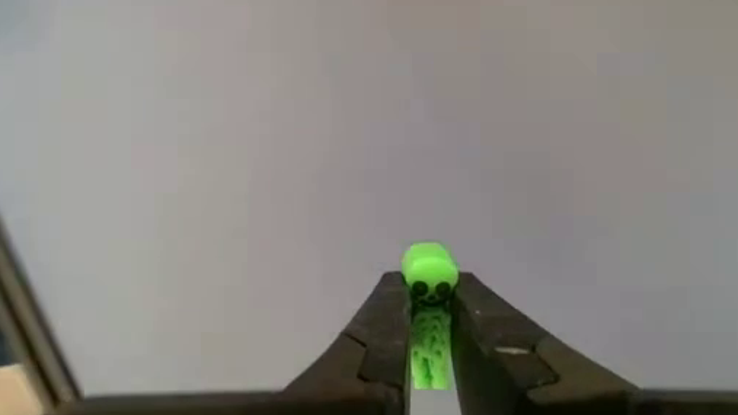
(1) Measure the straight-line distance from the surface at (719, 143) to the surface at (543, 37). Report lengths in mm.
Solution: about 53 mm
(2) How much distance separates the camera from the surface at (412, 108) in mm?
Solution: about 138 mm
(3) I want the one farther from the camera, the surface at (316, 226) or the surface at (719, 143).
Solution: the surface at (316, 226)
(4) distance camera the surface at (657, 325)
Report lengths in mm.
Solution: about 131 mm
